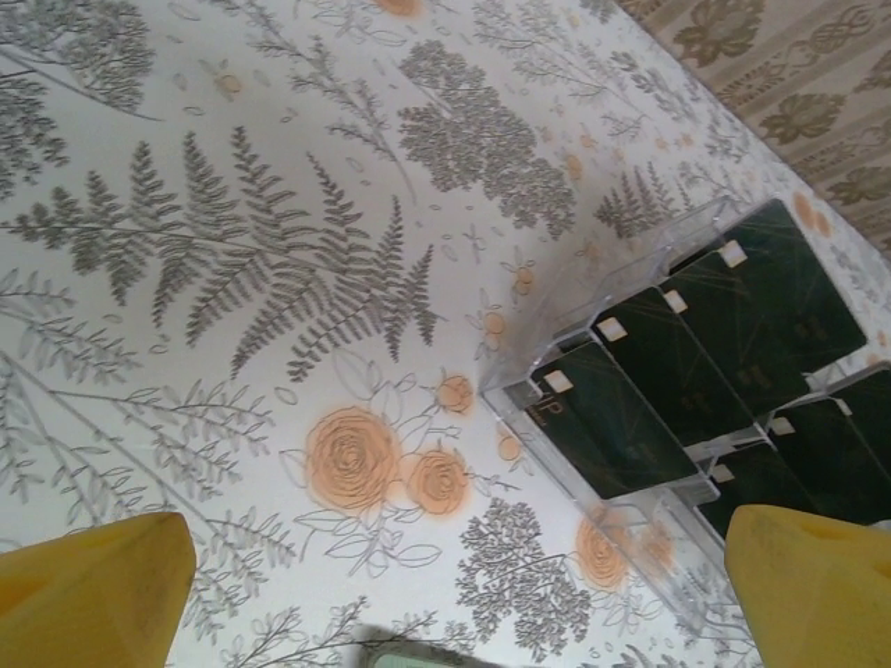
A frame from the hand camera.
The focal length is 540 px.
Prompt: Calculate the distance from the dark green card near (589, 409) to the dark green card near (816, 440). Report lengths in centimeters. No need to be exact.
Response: 11 cm

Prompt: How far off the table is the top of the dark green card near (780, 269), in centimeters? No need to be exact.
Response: 11 cm

